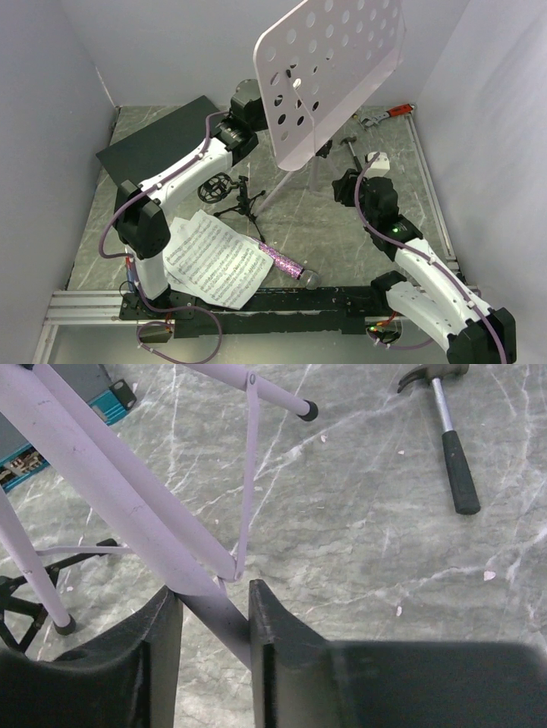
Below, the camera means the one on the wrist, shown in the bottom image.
L/R offset from the jaws to the hammer at (449, 437) - Right: 20 cm
range to the lilac tripod leg at (124, 503) from gripper tips - 6 cm
the hammer at (449, 437) forward separation from fingertips along the gripper's pointing direction - 20 cm
